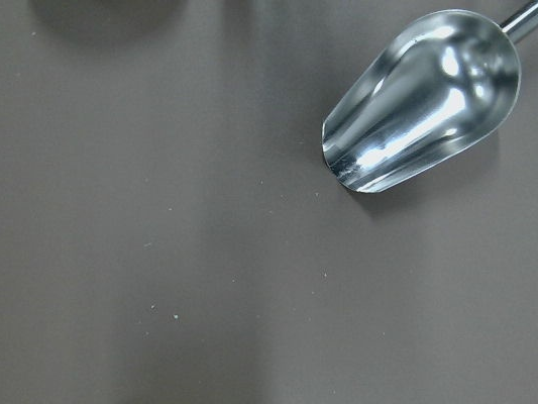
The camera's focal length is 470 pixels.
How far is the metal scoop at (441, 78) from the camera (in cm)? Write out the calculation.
True size ≈ 9.5 cm
Opposite edges: (399, 36), (492, 129)
Size in pixels = √((492 − 399)² + (129 − 36)²) = 132 px
Depth = focal length × true size / size in pixels = 470 × 9.5 / 132 = 33.8 cm
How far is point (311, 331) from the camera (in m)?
0.350
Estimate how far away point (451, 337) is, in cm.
34.6
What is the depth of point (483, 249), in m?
0.351
